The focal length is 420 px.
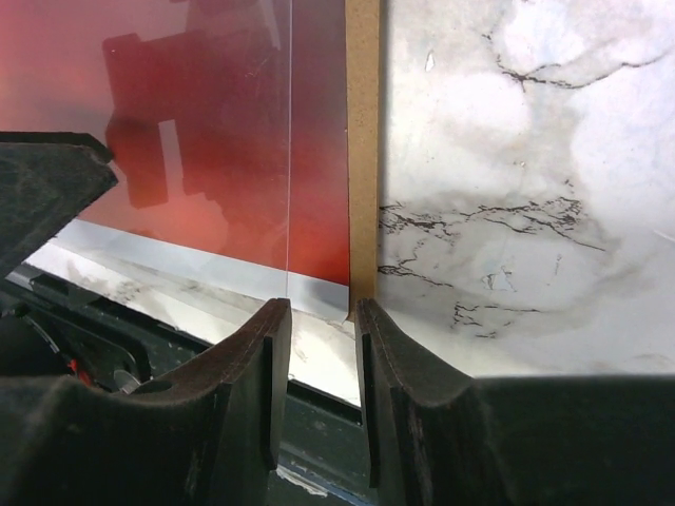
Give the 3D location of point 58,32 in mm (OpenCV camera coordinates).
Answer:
(-113, -90, 164)

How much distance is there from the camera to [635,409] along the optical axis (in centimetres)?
3.2

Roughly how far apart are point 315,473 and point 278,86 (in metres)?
0.210

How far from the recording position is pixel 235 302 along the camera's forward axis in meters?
0.197

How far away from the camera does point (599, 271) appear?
0.387ft

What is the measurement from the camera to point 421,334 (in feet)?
0.517

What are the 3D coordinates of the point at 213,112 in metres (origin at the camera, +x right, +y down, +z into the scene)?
(-0.046, -0.052, 0.149)

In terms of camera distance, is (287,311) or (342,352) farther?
(342,352)

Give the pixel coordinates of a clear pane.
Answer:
(190, 127)

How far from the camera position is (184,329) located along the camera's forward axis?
22.8 centimetres

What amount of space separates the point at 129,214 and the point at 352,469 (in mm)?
175

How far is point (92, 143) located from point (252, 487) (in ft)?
0.526

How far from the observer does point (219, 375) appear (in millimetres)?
80

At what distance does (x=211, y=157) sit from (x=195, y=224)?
0.114 ft

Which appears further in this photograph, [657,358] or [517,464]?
[657,358]

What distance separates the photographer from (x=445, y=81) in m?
0.113

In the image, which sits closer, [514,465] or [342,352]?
[514,465]

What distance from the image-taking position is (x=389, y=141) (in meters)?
0.128
